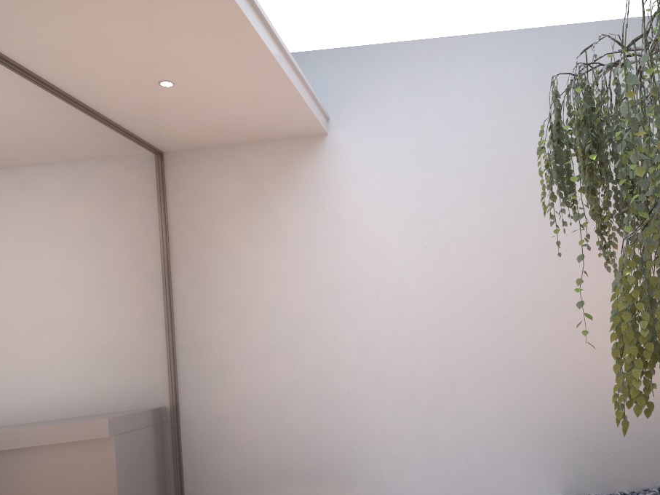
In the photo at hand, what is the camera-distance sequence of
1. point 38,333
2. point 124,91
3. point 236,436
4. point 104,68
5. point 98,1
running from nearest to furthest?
point 98,1 → point 38,333 → point 104,68 → point 124,91 → point 236,436

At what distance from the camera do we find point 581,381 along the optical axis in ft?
12.3

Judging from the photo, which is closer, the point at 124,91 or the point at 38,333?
the point at 38,333

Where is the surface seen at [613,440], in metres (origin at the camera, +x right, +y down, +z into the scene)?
(1.84, 1.26, 3.65)

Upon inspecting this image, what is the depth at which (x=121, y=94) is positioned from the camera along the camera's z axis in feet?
12.1

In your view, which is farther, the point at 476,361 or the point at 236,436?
the point at 236,436

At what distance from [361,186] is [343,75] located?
31.2 inches

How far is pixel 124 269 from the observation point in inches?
156

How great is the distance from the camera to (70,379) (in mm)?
3348

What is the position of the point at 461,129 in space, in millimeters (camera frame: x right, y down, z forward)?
(872, -818, 4188)

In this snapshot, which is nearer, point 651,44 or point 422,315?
point 651,44

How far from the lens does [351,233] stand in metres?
4.25

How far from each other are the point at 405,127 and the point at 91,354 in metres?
2.30

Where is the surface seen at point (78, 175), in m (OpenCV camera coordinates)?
(-1.27, -0.37, 3.67)

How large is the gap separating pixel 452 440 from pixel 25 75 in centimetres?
304

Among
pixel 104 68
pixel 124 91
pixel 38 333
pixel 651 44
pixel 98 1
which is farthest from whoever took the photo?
pixel 124 91

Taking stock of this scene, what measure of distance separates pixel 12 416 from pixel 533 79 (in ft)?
11.4

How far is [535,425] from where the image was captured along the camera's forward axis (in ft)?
12.4

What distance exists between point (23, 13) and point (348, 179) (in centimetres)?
197

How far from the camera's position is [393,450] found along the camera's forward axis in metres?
3.97

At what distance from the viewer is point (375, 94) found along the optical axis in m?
4.36

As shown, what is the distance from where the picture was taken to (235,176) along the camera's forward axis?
4484 mm

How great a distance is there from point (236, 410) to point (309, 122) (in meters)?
1.93
